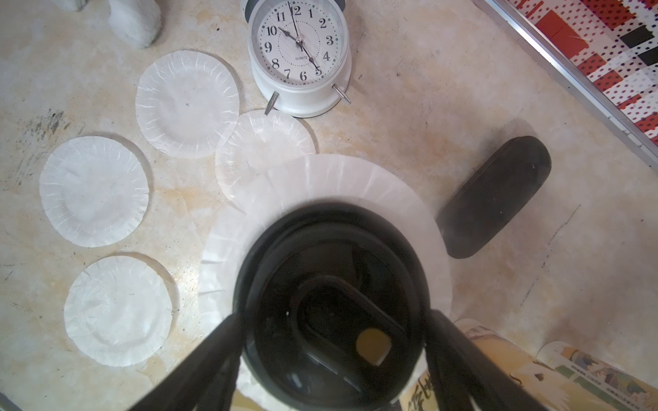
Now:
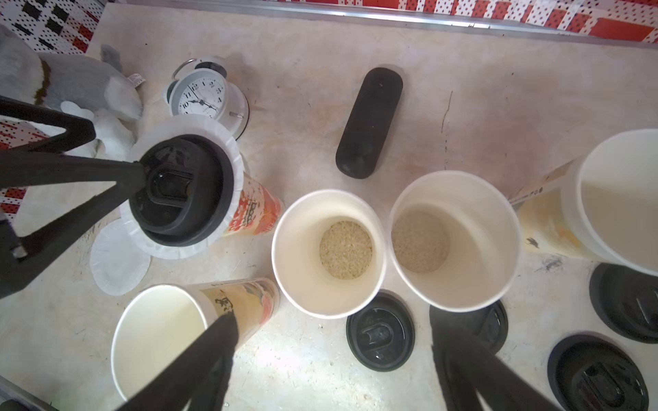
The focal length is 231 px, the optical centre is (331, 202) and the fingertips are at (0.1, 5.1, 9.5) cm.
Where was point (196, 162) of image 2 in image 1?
[396, 300]
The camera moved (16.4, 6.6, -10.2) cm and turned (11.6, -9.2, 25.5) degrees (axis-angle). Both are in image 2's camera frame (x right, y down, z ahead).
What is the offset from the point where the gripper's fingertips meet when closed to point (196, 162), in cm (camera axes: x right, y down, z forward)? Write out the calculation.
Same point in image 1: (396, 300)
Lens distortion: small
Without the rotation = (396, 300) rotated by (-11.6, 9.2, -25.5) degrees = (502, 315)
Disparity in x = 502 - 196 = 306 px
Pixels from centre = 502 - 331 = 171 px
Depth = (focal length * move right - pixels from centre * move ahead) / disparity = (231 * 16.4 - 171 * (-10.2)) / 306 = (3788.4 - (-1744.2)) / 306 = 5532.6 / 306 = 18.1 cm
Right of the camera ~ -10.6 cm
Down from the camera ~ -2.9 cm
From the fingertips = (right, down, depth) - fingertips = (-10.6, -2.9, 18.1) - (0.1, 5.1, 9.5) = (-10.7, -8.0, 8.6) cm
Would closing now pinch that exact spot? no
